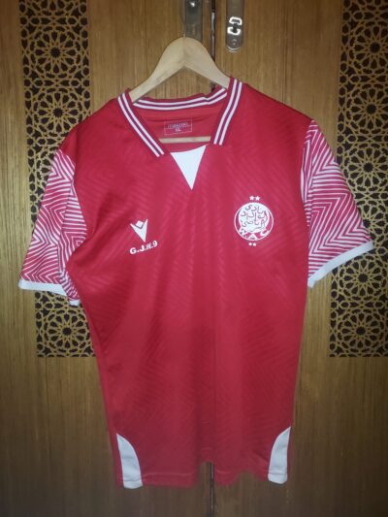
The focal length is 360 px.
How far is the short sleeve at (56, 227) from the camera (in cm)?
70.1
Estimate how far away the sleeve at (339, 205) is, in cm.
65.8
